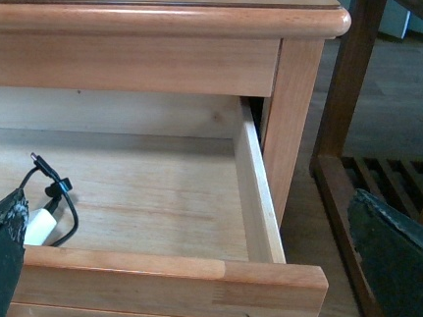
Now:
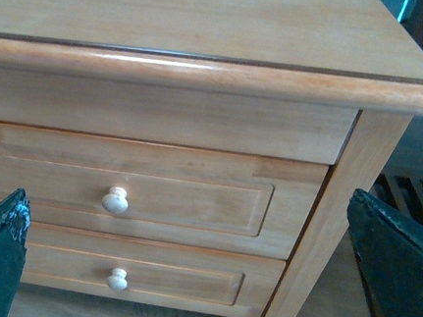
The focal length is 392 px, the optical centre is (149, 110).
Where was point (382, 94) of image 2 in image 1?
[291, 19]
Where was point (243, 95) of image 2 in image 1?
[183, 34]
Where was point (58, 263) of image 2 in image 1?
hidden
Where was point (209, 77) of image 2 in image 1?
[152, 18]
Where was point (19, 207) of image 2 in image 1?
on the gripper
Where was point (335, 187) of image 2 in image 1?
[275, 119]
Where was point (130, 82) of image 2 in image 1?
[89, 33]
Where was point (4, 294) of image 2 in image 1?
on the gripper
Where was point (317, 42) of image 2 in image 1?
out of view
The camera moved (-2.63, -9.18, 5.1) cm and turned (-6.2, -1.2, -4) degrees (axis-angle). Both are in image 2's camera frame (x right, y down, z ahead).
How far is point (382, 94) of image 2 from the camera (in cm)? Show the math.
Same point in image 1: (291, 19)
Lens distortion: small
Corrected for the turn = (291, 19) rotated by (6.2, 1.2, 4) degrees = (313, -17)
Parallax in y = -17 - 94 = -111 px
Pixels from centre = -17 - 110 = -127 px
Depth = (focal length * move down - pixels from centre * move ahead) / parallax = (392 * (-9.18) - (-127) * 5.1) / (-111) = (-3598.56 - (-647.7)) / (-111) = -2950.86 / (-111) = 26.6 cm
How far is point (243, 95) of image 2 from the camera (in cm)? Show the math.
Same point in image 1: (183, 34)
Lens distortion: small
Corrected for the turn = (183, 34) rotated by (6.2, 1.2, 4) degrees = (199, -8)
Parallax in y = -8 - 95 = -103 px
Pixels from centre = -8 - 110 = -118 px
Depth = (focal length * move down - pixels from centre * move ahead) / parallax = (392 * (-9.18) - (-118) * 5.1) / (-103) = (-3598.56 - (-601.8)) / (-103) = -2996.76 / (-103) = 29.1 cm
